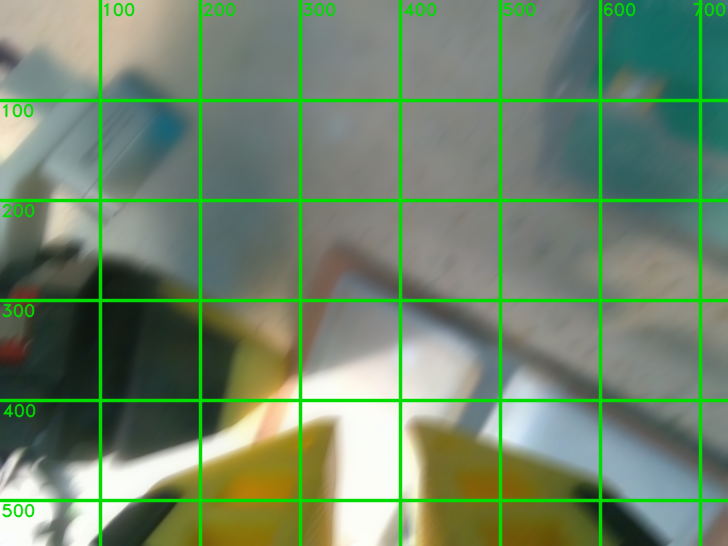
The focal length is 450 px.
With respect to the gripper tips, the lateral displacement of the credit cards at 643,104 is 0.064 m to the right.
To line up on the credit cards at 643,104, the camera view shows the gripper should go up.
